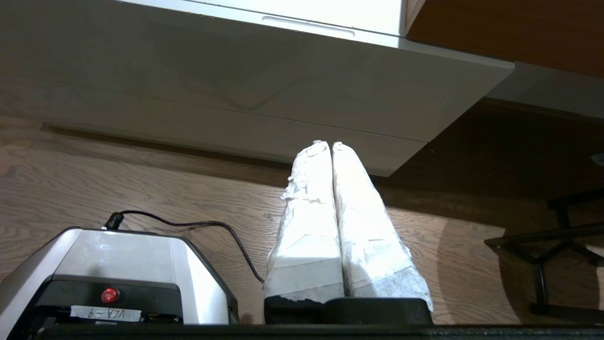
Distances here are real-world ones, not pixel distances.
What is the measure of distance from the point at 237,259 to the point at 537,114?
111.2cm

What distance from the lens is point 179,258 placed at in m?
0.604

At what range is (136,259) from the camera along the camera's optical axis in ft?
1.956

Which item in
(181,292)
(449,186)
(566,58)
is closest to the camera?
(566,58)

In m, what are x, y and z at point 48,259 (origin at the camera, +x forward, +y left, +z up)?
(0.585, 0.501, -0.170)

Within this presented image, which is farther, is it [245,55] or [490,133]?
[490,133]

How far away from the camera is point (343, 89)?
1.592ft

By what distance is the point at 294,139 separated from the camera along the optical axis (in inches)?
27.56

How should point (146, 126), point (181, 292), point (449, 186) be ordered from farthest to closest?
1. point (449, 186)
2. point (146, 126)
3. point (181, 292)

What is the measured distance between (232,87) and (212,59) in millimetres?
74

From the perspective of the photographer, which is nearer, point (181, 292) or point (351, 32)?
point (351, 32)

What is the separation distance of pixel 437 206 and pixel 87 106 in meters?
0.967

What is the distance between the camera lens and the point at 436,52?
0.389 metres

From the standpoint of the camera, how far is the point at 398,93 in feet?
1.559

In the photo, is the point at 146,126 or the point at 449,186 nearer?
the point at 146,126

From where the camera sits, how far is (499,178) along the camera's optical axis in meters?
0.966

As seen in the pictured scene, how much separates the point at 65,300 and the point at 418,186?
901 mm

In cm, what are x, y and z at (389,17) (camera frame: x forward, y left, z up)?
(39.0, -10.9, 19.9)

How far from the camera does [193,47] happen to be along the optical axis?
447 mm

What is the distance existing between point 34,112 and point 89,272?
0.483 metres

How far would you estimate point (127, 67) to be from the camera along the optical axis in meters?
0.526

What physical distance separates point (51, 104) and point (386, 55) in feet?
2.540

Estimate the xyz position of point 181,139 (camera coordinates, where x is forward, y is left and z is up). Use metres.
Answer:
(0.807, 0.330, 0.087)
